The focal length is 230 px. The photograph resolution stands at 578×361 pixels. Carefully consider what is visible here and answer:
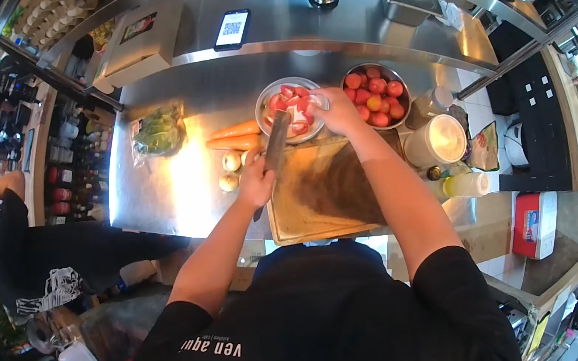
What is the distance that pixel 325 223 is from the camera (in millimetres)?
668

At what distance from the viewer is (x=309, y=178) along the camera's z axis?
0.678 metres

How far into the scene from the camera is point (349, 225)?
2.200 ft

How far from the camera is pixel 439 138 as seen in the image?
64.4cm

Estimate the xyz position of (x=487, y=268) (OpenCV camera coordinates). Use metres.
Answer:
(1.705, 0.781, 1.294)

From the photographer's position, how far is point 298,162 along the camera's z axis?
68.4 cm

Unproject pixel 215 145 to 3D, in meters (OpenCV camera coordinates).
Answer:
(-0.241, -0.115, 0.716)

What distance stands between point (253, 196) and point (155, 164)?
48.1 cm

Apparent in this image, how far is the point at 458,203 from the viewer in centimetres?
65.4

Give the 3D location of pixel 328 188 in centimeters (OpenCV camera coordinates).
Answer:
(11.8, 2.4, 67.5)

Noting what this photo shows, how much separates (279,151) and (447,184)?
58.2cm

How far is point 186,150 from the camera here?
1.854m

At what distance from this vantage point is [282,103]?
27.81 inches

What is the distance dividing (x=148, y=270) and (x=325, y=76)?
1561 mm

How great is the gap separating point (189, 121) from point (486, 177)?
201.9 cm

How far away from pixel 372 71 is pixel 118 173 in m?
1.040

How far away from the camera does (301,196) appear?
67.6 cm
